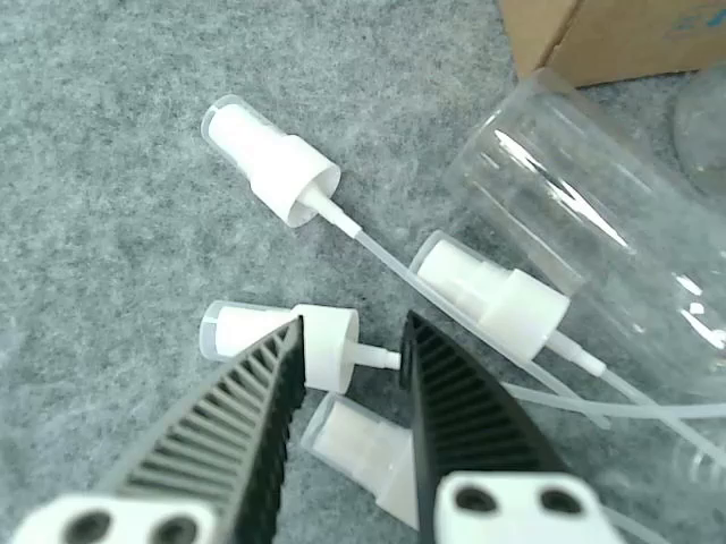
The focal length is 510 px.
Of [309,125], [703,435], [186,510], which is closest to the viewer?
[186,510]

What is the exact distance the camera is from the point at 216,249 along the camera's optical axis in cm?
18.0

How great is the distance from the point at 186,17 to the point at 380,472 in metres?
0.20

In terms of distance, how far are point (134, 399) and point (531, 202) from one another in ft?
0.47

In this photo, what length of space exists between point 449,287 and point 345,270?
40mm

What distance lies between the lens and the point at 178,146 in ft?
0.64

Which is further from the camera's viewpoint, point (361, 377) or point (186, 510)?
point (361, 377)

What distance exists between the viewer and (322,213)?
16.6 centimetres

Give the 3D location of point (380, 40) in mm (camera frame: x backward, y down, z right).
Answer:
(-200, -94, 8)

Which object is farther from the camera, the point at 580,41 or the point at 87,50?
the point at 87,50

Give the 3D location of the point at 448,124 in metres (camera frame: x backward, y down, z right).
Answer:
(-0.186, -0.057, 0.032)

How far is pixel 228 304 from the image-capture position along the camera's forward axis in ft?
0.56

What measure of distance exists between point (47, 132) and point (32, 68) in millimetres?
36

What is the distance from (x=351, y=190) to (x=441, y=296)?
56 mm

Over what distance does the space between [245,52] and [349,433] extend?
15.3cm

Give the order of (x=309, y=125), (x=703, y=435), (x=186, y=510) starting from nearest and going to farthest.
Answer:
(x=186, y=510) < (x=703, y=435) < (x=309, y=125)

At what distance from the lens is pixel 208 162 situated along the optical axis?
7.53 inches

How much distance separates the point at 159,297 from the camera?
17.7 centimetres

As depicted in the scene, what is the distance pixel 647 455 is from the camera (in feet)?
0.47

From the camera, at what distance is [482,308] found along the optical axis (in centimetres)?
14.2

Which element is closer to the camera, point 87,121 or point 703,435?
point 703,435

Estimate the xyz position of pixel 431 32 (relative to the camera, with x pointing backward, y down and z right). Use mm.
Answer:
(-199, -96, 27)

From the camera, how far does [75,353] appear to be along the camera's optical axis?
0.17 m
